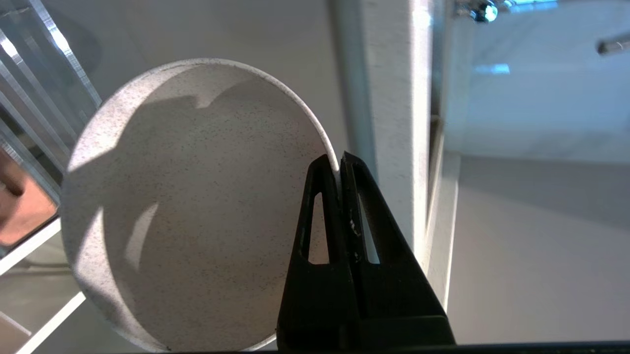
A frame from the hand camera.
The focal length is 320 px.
Prompt: Which is the closer of the two, the spot at pixel <347, 85> or the spot at pixel <393, 197>?
Response: the spot at pixel <347, 85>

Prompt: How far is the spot at pixel <341, 19> from where the picture was taken?
Response: approximately 25.4 centimetres

Prompt: What's the as-the-crow-flies distance from the spot at pixel <341, 19> to the spot at pixel <393, 197>?
Response: approximately 18.9 centimetres

Prompt: I need to know if the spot at pixel <362, 76> is closer than 10 centimetres to the camera. Write 1 for yes and 0 for no.
Response: 0

Prompt: Give me the direct distance from the spot at pixel <347, 85> to the spot at pixel <362, 76>.
Response: approximately 1.8 centimetres

